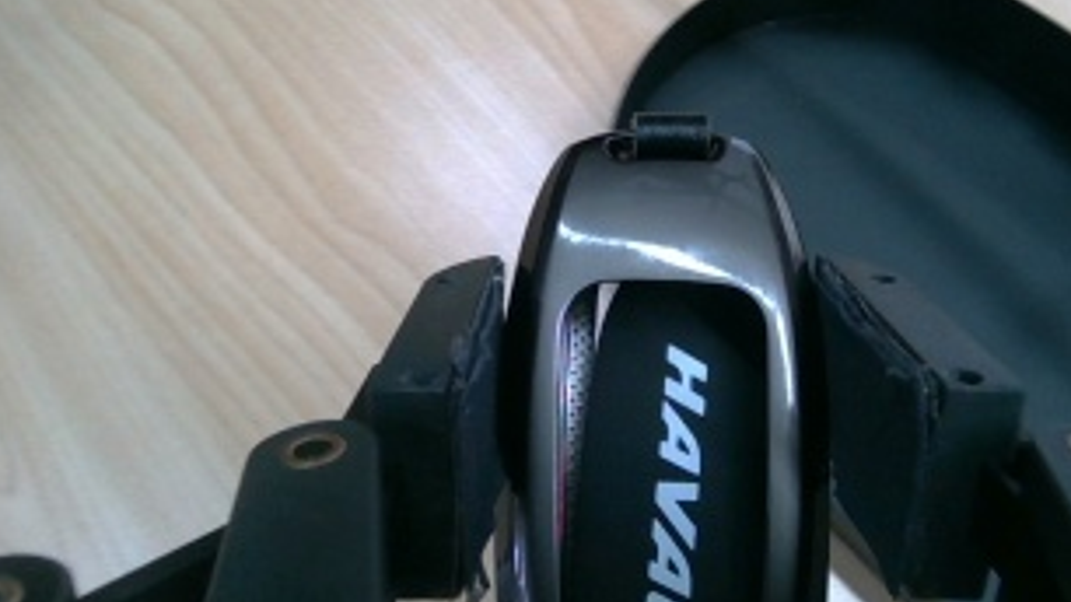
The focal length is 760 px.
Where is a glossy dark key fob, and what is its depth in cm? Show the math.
Location: (659, 379)
Opposite edges: (505, 402), (806, 402)
Apparent size = 806 - 505 = 301 px
Actual size: about 3.4 cm
Distance = focal length * actual size / apparent size = 760 * 3.4 / 301 = 8.6 cm
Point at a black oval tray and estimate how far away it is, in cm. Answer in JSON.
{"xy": [978, 47], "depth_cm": 25.0}
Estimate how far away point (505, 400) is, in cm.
8.9
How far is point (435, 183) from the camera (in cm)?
24.9
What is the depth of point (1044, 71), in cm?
24.0
